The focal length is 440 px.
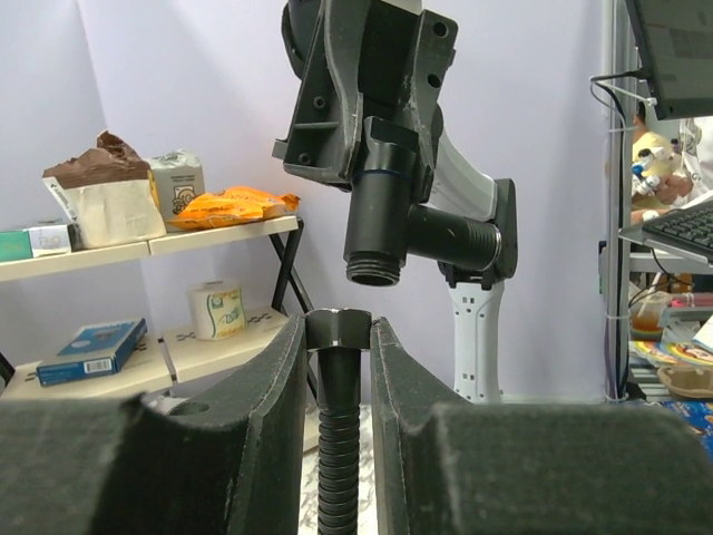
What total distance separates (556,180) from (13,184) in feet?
3.211

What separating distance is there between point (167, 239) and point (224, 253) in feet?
1.199

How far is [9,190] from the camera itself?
2.510 feet

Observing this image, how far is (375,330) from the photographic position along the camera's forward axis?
5.17 inches

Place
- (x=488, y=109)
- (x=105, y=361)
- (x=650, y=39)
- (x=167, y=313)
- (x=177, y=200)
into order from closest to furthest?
(x=650, y=39)
(x=105, y=361)
(x=177, y=200)
(x=488, y=109)
(x=167, y=313)

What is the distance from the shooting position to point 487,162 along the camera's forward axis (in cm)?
81.2

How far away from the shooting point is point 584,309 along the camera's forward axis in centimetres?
83.4

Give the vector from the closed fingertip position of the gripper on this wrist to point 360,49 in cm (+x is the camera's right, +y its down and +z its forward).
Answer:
(0.7, -12.8, 6.3)

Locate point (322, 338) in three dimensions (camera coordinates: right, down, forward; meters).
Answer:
(-0.012, 0.021, 0.138)

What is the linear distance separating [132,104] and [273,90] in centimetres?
33.6

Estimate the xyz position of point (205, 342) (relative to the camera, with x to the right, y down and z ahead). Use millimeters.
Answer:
(-277, 126, 783)

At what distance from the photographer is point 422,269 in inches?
35.78

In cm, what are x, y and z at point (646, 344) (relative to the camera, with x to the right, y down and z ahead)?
(67.2, 16.9, 101.0)

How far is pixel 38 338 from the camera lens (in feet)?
2.657

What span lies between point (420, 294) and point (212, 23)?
0.689 m

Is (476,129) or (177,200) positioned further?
(476,129)

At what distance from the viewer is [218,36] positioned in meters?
0.861

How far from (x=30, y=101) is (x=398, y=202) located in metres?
0.952

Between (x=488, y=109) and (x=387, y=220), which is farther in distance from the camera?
(x=488, y=109)

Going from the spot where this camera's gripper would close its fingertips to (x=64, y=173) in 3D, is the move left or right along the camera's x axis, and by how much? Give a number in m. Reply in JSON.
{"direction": "left", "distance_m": 0.389}

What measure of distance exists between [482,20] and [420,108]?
0.684 meters

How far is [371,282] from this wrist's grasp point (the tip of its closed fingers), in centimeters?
2.3

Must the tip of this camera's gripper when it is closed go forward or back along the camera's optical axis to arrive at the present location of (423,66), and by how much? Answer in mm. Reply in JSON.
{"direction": "forward", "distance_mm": 72}

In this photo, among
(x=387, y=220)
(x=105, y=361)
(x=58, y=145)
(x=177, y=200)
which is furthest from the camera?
(x=58, y=145)

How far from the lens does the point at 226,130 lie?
2.976 ft

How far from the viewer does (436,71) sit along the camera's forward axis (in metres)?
0.223
